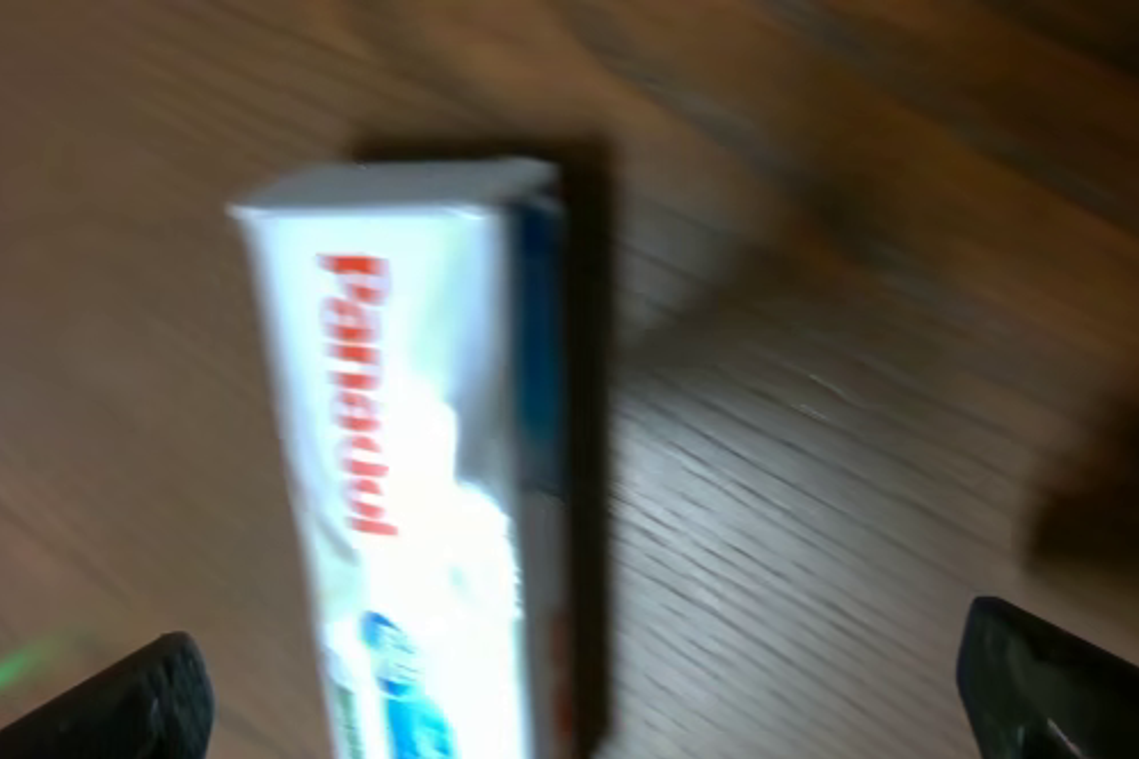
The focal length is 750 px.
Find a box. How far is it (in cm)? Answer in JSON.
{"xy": [405, 250], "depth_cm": 10.8}
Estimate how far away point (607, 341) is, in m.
0.126
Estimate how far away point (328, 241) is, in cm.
11.3
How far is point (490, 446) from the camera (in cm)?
11.3
